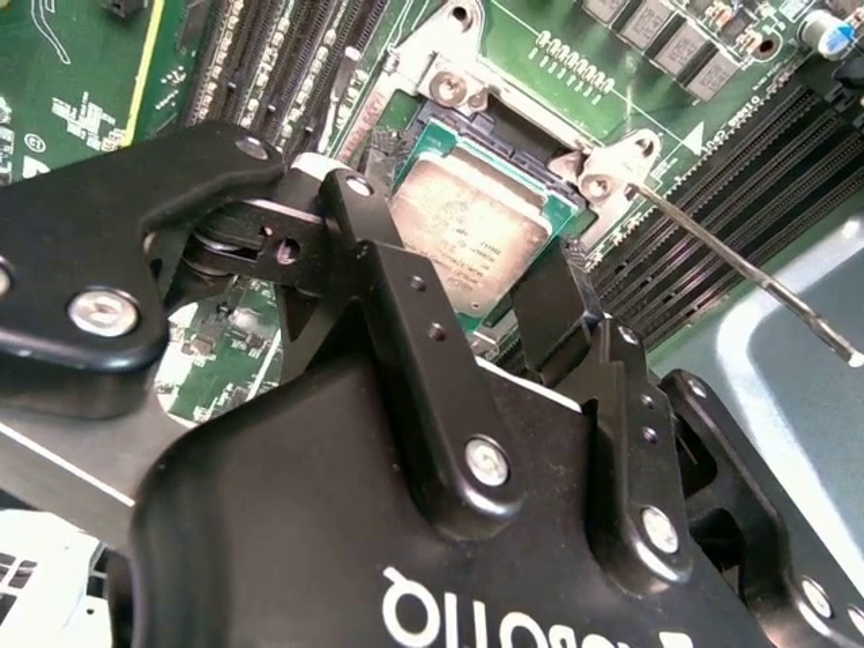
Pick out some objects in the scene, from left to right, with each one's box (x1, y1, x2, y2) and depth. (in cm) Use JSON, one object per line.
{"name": "green motherboard", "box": [0, 0, 863, 421], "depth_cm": 12.6}
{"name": "black memory slot", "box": [181, 0, 231, 126], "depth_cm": 12.3}
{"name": "black memory slot", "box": [208, 1, 266, 120], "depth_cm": 13.0}
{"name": "black memory slot", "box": [221, 0, 282, 122], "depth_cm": 12.4}
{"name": "black memory slot", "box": [254, 0, 339, 142], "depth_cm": 12.7}
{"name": "black memory slot", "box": [284, 0, 370, 159], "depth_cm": 13.3}
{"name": "black memory slot", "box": [494, 335, 526, 377], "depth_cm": 19.0}
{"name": "black memory slot", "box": [591, 82, 864, 344], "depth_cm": 13.6}
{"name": "silver cylindrical capacitor", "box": [798, 9, 856, 61], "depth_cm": 11.3}

